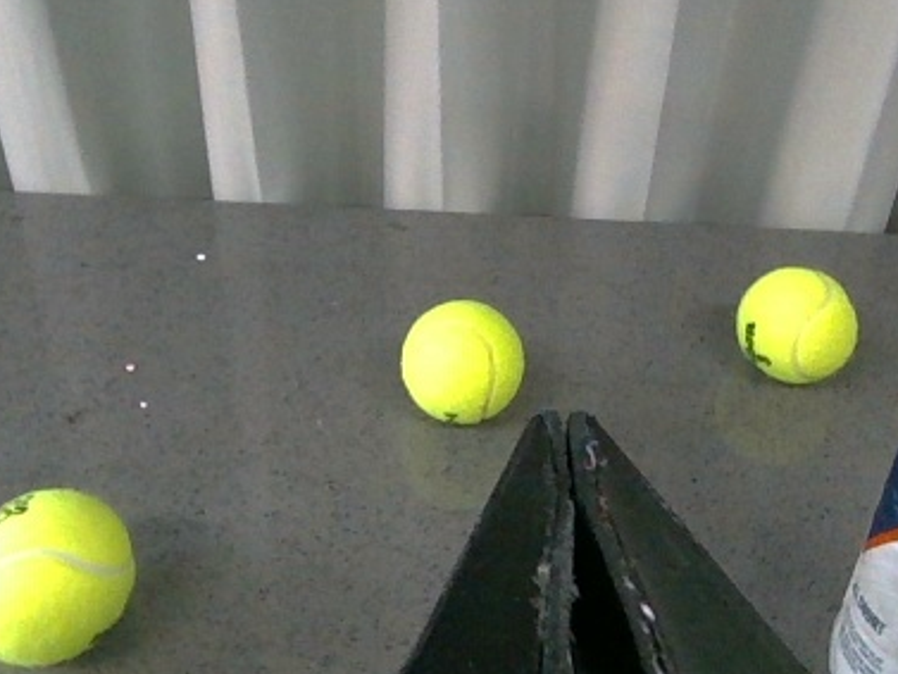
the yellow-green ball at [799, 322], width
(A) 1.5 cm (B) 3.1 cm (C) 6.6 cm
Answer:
C
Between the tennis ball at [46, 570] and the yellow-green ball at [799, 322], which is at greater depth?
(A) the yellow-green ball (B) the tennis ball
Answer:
A
